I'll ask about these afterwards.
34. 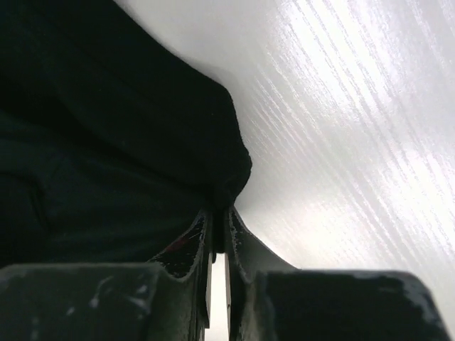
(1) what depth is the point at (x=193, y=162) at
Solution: 0.146 m.
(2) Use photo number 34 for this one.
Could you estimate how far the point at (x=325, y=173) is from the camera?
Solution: 0.141 m.
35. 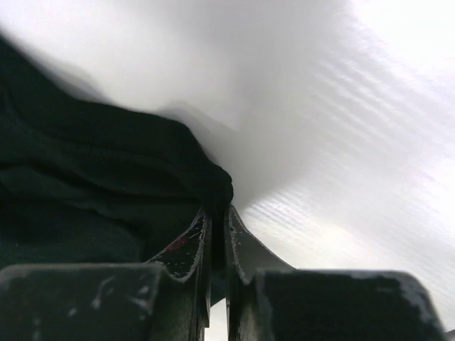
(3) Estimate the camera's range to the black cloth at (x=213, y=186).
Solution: 0.140 m.
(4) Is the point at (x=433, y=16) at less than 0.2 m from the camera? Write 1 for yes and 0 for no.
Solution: 1
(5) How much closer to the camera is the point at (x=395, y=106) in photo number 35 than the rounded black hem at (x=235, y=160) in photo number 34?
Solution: 0.036 m.
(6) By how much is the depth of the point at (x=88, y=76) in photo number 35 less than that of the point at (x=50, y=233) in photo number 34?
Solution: 0.059 m.
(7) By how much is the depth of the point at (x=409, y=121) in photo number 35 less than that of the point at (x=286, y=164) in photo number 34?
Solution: 0.033 m.
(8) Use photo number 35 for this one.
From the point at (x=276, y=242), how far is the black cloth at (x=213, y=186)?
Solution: 0.051 m.
